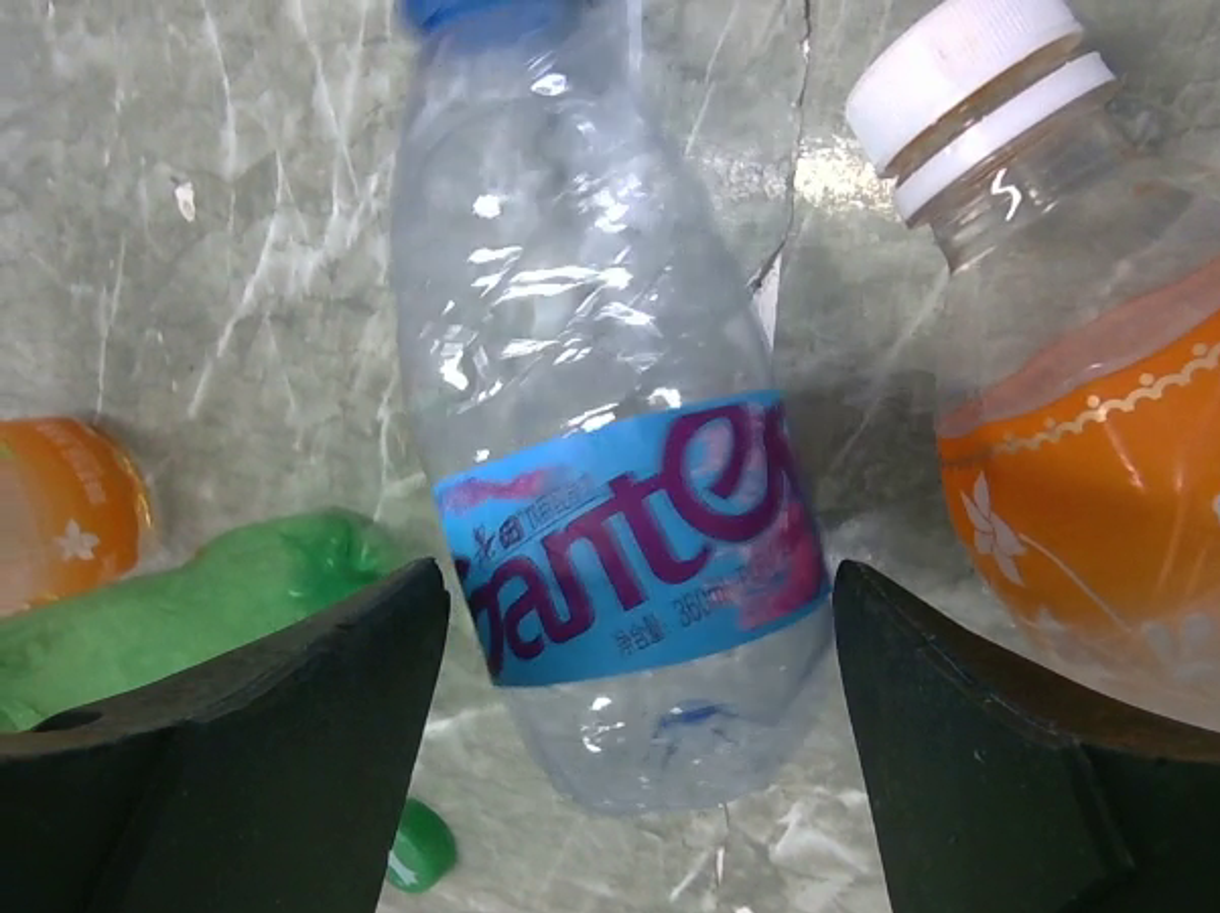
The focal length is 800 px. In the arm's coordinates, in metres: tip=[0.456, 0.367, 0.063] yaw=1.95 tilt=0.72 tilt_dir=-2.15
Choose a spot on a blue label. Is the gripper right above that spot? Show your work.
Blue label: pixel (646, 542)
Spot straight below the gripper: (635, 581)
Offset right in the image ≈ 0.010 m
Offset up in the image ≈ 0.015 m
Image right, in the arm's axes = (cos(yaw), sin(yaw)) = (cos(1.95), sin(1.95)) = (-0.370, 0.929)
Image up, in the arm's axes = (-sin(yaw), cos(yaw)) = (-0.929, -0.370)
Move = offset right × image right + offset up × image up = 0.010 × (-0.370, 0.929) + 0.015 × (-0.929, -0.370) = (-0.018, 0.004) m
New position = tip + move = (0.456, 0.367) + (-0.018, 0.004) = (0.438, 0.371) m
Length of the move = √((-0.018)² + 0.004²) = 0.018 m
Lined up (within 0.02 m)? 0.018 < 0.02, so yes
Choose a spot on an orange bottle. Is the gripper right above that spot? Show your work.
Orange bottle: pixel (74, 498)
Spot straight below the gripper: (635, 581)
Offset right in the image ≈ -0.215 m
Offset up in the image ≈ -0.019 m, ignoring height (the point only appears above the landing spot because of the viewpoint)
Image right, in the arm's axes = (cos(yaw), sin(yaw)) = (cos(1.95), sin(1.95)) = (-0.370, 0.929)
Image up, in the arm's axes = (-sin(yaw), cos(yaw)) = (-0.929, -0.370)
Move = offset right × image right + offset up × image up = -0.215 × (-0.370, 0.929) + (-0.019) × (-0.929, -0.370) = (0.097, -0.193) m
New position = tip + move = (0.456, 0.367) + (0.097, -0.193) = (0.553, 0.174) m
Length of the move = √(0.097² + (-0.193)²) = 0.216 m
Lined up (within 0.02 m)? 0.216 ≥ 0.02, so no
